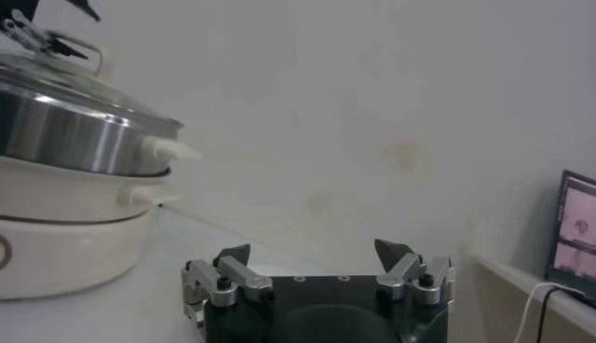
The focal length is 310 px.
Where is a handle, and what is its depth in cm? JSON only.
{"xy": [166, 150], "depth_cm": 35.7}
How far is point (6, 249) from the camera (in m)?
0.292
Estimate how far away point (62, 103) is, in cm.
28.6
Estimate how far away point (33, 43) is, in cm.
34.4
